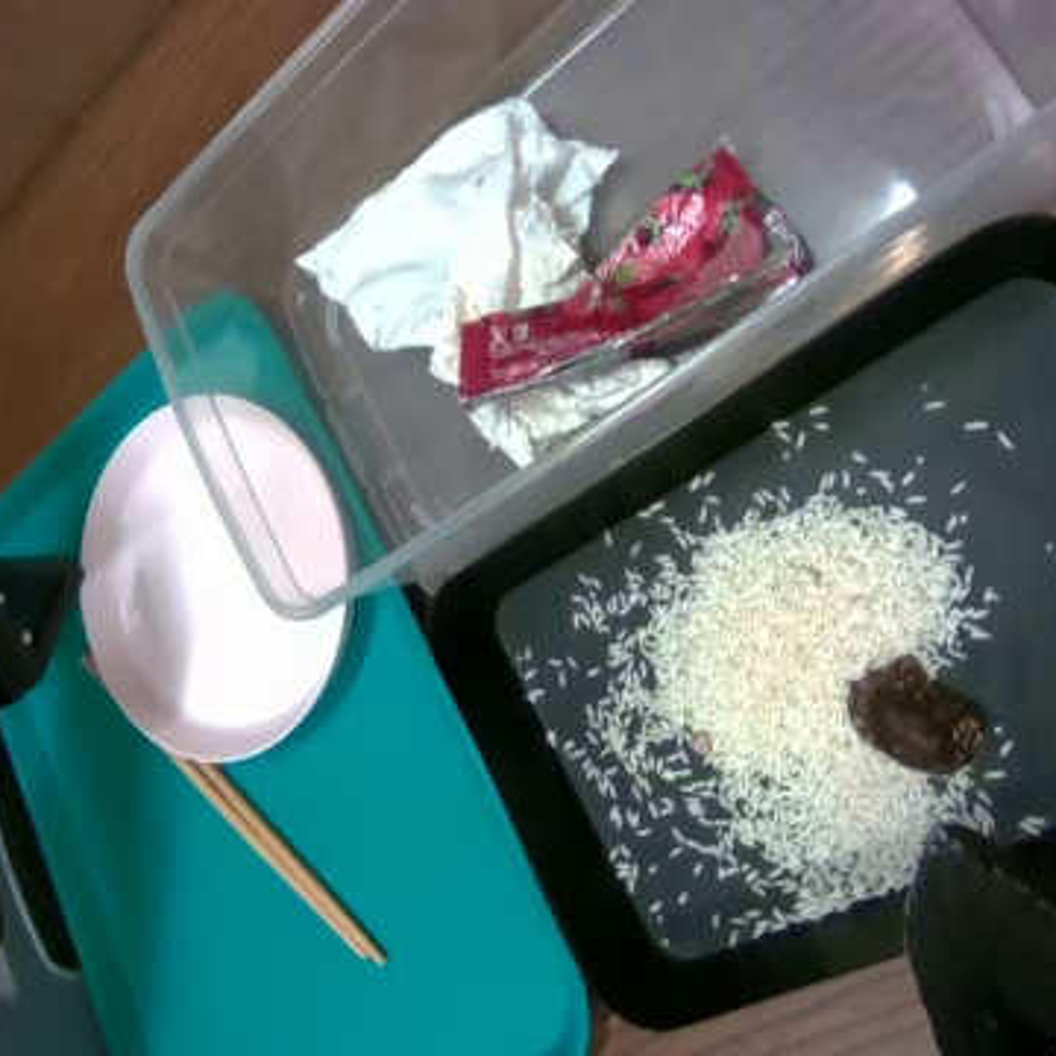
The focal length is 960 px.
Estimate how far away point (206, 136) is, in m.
0.518
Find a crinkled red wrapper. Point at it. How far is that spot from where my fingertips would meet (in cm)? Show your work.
Where the fingertips would meet: at (447, 873), depth ≈ 9.5 cm
Crinkled red wrapper: at (714, 244), depth ≈ 35.1 cm
Ahead = object depth - fingertip depth = 35.1 - 9.5 = 25.6 cm
Right of the fingertips ≈ 9.8 cm
Down from the fingertips ≈ -13.8 cm
Straight-line distance = sqrt(ahead^2 + right^2 + down^2) = sqrt(25.6^2 + 9.8^2 + (-13.8)^2) = 30.7 cm
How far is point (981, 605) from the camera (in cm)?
31.9
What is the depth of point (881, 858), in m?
0.336
